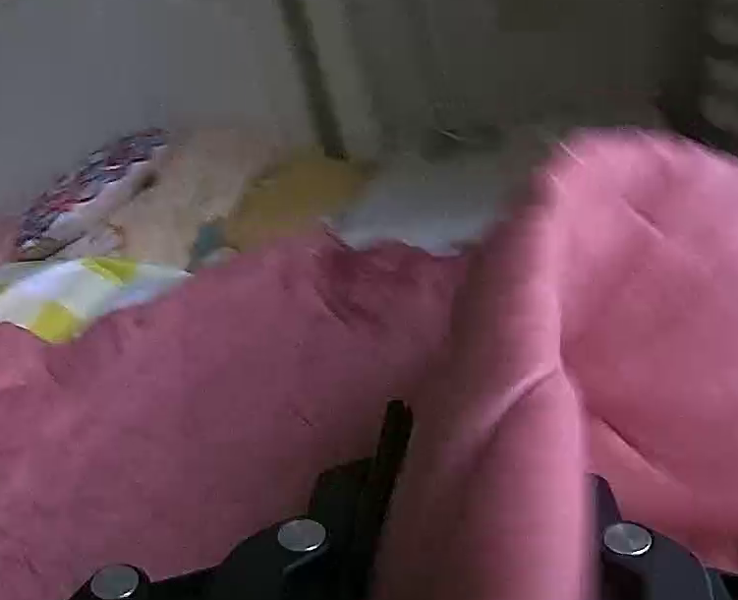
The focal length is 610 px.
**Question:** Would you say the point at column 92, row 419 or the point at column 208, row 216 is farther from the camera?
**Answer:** The point at column 208, row 216.

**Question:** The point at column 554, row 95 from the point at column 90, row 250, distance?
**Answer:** About 920 millimeters.

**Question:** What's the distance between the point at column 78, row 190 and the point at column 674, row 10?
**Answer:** About 1188 millimeters.

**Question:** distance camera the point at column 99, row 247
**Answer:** About 979 millimeters.

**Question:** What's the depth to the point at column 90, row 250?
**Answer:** About 985 millimeters.

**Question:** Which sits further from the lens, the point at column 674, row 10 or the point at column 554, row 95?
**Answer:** The point at column 554, row 95.

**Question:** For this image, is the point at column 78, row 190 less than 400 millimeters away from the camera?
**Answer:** No.

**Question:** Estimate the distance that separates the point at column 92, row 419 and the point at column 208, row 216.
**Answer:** About 717 millimeters.

